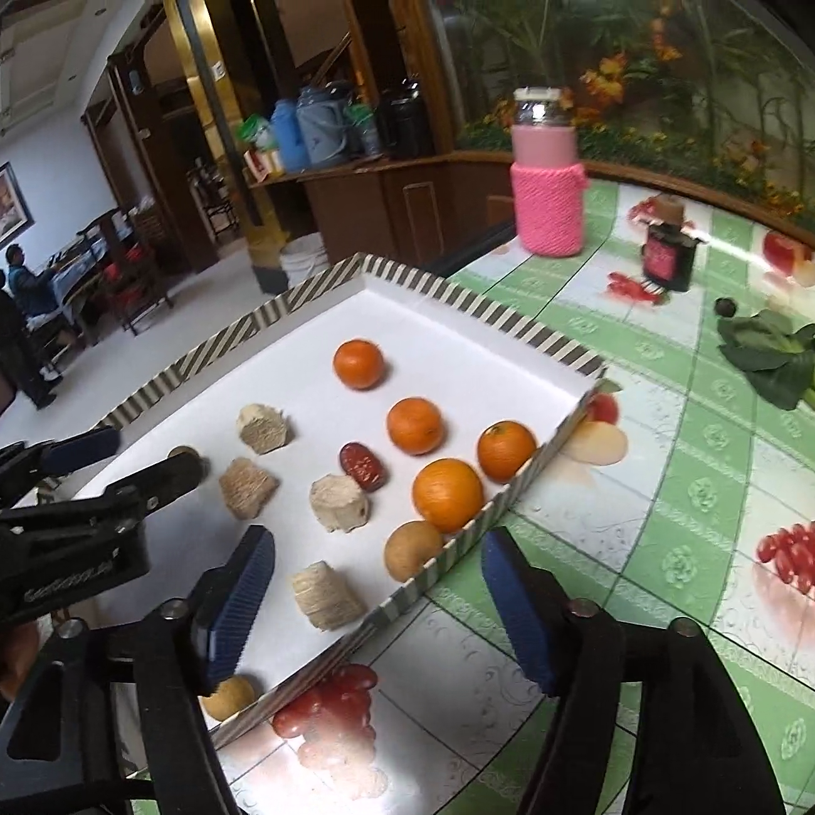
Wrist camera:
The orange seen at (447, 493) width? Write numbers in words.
Three centimetres.

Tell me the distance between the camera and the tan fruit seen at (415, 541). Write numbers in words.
Fifteen centimetres.

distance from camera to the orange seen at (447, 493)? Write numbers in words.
Sixteen centimetres.

